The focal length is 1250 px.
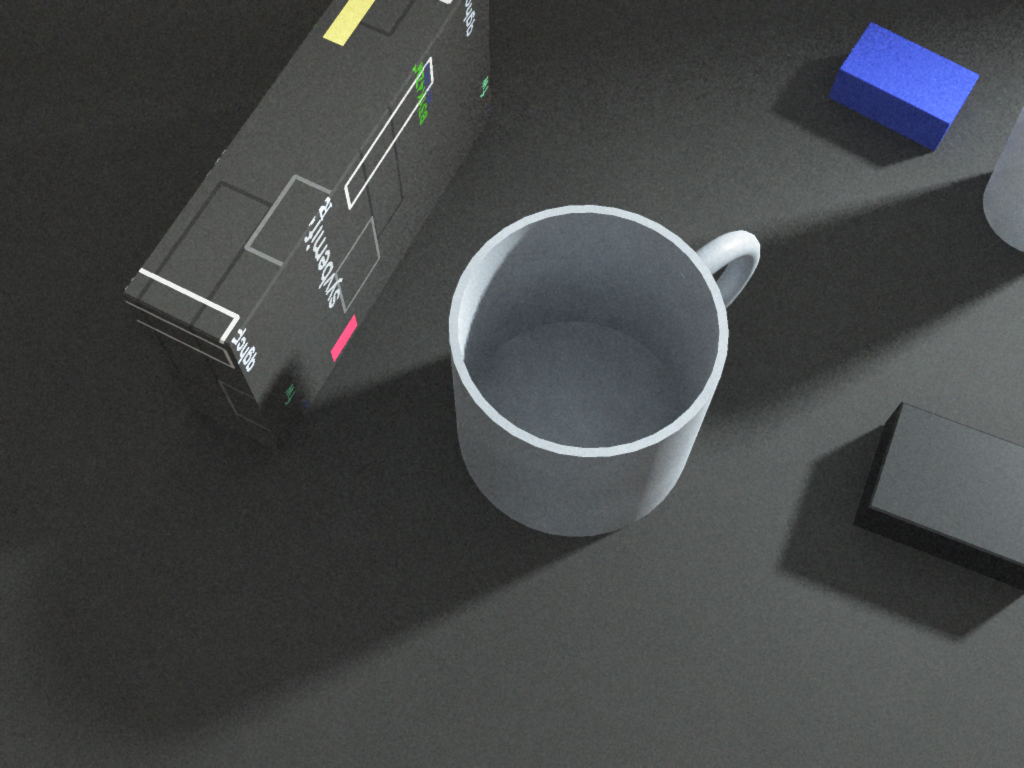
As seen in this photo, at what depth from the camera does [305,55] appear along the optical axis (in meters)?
0.441

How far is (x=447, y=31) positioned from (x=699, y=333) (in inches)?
5.59

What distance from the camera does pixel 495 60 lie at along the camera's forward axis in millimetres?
561

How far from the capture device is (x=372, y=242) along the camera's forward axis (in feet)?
1.566

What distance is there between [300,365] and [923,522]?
23.5 cm

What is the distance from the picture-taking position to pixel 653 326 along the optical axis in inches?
18.97

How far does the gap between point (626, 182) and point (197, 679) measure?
26.7cm

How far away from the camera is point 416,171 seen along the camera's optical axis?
0.488m

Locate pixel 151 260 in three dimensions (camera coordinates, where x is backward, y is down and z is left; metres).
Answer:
(-0.408, -0.040, 0.118)

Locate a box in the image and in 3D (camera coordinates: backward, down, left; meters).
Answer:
[314, 208], at (-0.416, -0.058, 0.066)

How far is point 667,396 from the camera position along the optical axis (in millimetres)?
493

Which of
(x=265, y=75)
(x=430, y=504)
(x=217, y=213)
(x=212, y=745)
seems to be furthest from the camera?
(x=265, y=75)

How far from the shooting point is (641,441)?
395 millimetres

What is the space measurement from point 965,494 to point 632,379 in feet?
0.431

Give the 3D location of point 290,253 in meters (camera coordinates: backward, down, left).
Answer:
(-0.410, -0.043, 0.073)

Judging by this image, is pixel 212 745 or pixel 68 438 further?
pixel 68 438

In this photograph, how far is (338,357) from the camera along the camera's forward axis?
0.500m

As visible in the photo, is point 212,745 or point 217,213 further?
point 212,745
